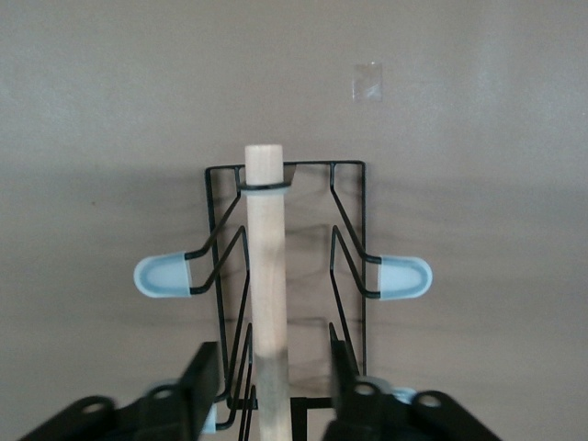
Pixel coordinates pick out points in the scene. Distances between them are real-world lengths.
distance from the spot at (339, 63) to the spot at (125, 175) is roughly 19.9 centimeters
The range from the camera to the spot at (138, 249) is 31.3 centimeters.
The 3D distance between the spot at (472, 74) and the spot at (28, 248) comes to 40.4 centimeters.
The distance between the lens and the spot at (28, 248) is 31.4 centimeters.
